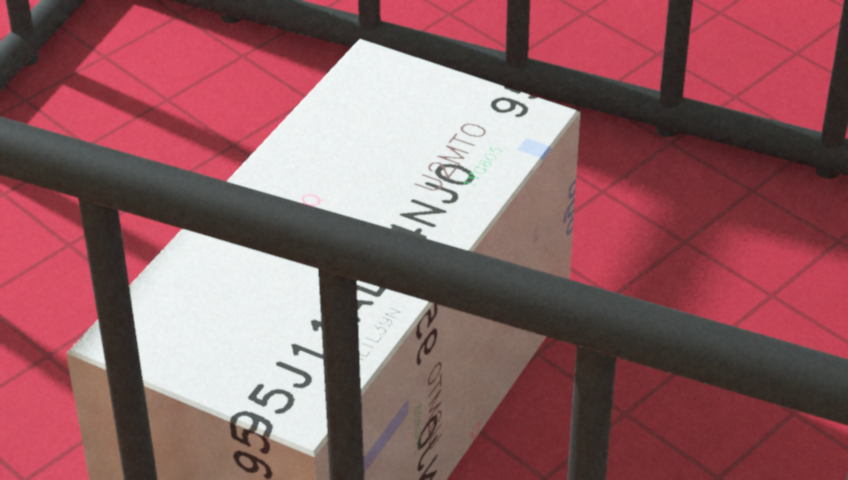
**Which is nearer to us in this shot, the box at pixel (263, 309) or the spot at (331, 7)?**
the box at pixel (263, 309)

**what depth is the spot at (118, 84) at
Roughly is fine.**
~0.62 metres

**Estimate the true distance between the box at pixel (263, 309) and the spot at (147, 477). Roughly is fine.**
~0.05 metres

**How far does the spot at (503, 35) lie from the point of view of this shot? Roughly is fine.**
~0.64 metres

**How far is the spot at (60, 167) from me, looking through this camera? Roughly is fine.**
~0.37 metres

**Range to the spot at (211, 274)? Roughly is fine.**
~0.46 metres

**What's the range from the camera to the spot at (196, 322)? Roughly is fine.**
~0.45 metres

